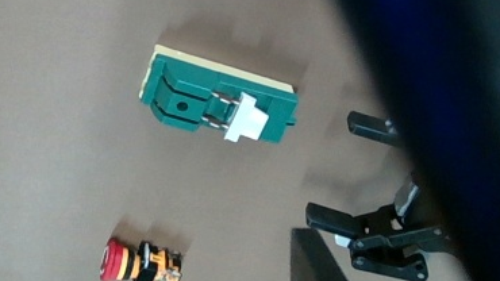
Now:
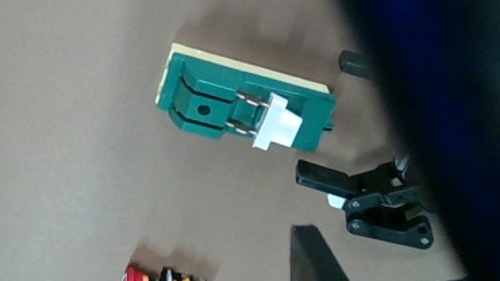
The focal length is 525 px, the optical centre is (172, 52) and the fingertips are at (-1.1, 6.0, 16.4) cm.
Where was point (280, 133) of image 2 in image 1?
[248, 128]
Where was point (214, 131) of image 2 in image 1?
[190, 125]
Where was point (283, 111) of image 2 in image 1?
[251, 108]
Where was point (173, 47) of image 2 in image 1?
[156, 49]
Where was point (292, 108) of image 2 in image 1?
[260, 106]
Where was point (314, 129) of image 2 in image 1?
[278, 124]
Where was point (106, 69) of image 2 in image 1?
[94, 66]
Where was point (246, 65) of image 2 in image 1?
[220, 65]
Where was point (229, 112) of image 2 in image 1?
[204, 108]
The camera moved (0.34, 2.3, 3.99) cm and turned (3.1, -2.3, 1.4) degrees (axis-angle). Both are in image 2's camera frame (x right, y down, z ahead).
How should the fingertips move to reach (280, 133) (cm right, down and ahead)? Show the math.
In image 1: (248, 128)
Lens distortion: small
Without the rotation = (248, 128) rotated by (-3.1, 2.3, -1.4) degrees = (273, 156)
Shift in y = 156 - 133 = 23 px
Pixels from centre = 156 - 52 = 104 px
Depth = (focal length * move down - pixels from centre * move ahead) / shift = (525 * 2.3 - 104 * 3.99) / 23 = (1207.5 - 414.96) / 23 = 792.54 / 23 = 34.5 cm
Right of the camera = (x - centre x) * depth / focal length = (280 - 172) * 34.5 / 525 = 7.1 cm
Down from the camera = (y - centre y) * depth / focal length = (133 - 52) * 34.5 / 525 = 5.3 cm
From the fingertips = (right, down, depth) - fingertips = (7.1, 5.3, 34.5) - (-1.1, 6.0, 16.4) = (8.2, -0.7, 18.1) cm
If I closed now, would that point be between the fingertips? no
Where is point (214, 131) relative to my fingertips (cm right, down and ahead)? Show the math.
In image 1: (190, 125)
Lens distortion: small
Without the rotation = (190, 125) rotated by (-3.1, 2.3, -1.4) degrees = (214, 154)
Shift in y = 154 - 131 = 23 px
Pixels from centre = 154 - 52 = 102 px
Depth = (focal length * move down - pixels from centre * move ahead) / shift = (525 * 2.3 - 102 * 3.99) / 23 = (1207.5 - 406.98) / 23 = 800.52 / 23 = 34.8 cm
Right of the camera = (x - centre x) * depth / focal length = (214 - 172) * 34.8 / 525 = 2.8 cm
Down from the camera = (y - centre y) * depth / focal length = (131 - 52) * 34.8 / 525 = 5.2 cm
From the fingertips = (right, down, depth) - fingertips = (2.8, 5.2, 34.8) - (-1.1, 6.0, 16.4) = (3.9, -0.8, 18.4) cm
If I closed now, would that point be between the fingertips? no
